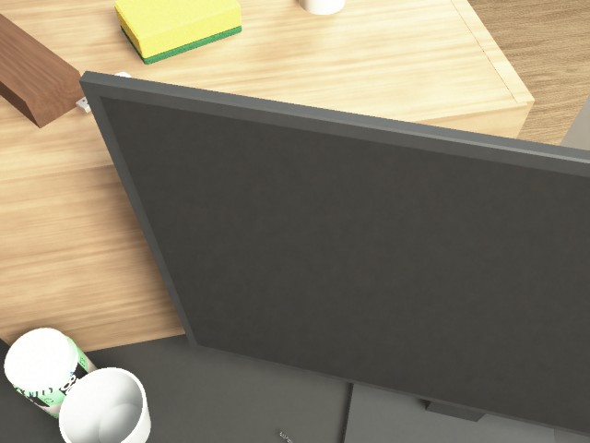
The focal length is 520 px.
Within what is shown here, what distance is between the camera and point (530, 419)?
1.611 ft

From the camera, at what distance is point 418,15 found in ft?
1.597

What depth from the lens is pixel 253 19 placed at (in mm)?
482

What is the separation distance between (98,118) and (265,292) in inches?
7.23

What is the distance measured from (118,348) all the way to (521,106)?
19.77 inches

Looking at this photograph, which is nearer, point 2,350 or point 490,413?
point 490,413

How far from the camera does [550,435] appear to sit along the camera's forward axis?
0.553 meters

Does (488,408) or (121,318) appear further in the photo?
(121,318)

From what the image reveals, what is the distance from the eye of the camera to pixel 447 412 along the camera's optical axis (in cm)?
55.6

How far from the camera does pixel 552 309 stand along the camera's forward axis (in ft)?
1.084

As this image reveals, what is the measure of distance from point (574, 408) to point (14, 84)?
1.718 ft

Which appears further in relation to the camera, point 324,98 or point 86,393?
point 86,393

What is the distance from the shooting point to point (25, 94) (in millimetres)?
383

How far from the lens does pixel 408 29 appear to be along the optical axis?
18.65 inches

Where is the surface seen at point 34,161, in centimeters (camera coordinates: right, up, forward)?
(-19.1, 4.4, 38.2)

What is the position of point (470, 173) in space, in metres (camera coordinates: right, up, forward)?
(0.084, 0.023, 0.251)

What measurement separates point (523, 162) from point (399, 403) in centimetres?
40.4
